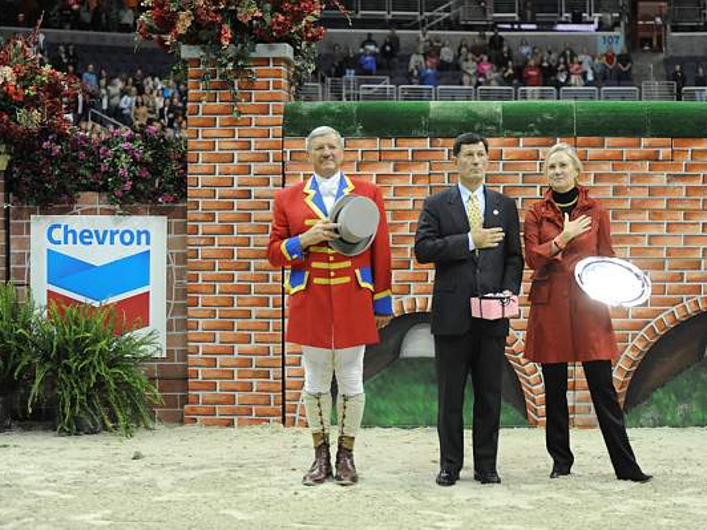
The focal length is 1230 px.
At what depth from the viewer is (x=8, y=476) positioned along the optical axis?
626cm

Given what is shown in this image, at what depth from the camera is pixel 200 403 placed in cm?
812

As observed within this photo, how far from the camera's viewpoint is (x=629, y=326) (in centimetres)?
798

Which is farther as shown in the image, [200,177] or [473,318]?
[200,177]

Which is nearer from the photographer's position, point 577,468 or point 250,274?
point 577,468

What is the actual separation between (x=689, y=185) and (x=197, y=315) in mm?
3331

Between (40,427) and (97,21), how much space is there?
825 inches

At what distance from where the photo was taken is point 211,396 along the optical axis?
8.10 meters

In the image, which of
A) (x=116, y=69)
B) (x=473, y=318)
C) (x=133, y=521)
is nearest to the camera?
(x=133, y=521)

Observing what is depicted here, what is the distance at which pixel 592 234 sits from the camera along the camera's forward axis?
20.6ft

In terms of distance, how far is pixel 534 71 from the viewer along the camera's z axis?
25559 mm

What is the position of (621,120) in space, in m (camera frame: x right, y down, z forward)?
(1.74, -0.94, 7.96)

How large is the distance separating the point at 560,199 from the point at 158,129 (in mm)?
3385

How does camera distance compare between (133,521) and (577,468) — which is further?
(577,468)

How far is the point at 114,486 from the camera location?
598cm

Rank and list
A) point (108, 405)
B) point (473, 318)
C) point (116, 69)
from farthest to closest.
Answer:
point (116, 69) > point (108, 405) > point (473, 318)

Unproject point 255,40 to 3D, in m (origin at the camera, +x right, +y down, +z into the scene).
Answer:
(-0.64, -1.47, 8.06)

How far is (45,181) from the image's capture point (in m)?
8.28

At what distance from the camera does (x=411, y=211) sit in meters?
8.01

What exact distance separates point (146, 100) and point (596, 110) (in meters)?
15.3

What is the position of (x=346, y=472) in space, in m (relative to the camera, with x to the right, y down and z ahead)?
(-0.04, 1.03, 6.11)

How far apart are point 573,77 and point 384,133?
18.1 m

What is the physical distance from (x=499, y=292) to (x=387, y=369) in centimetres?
205
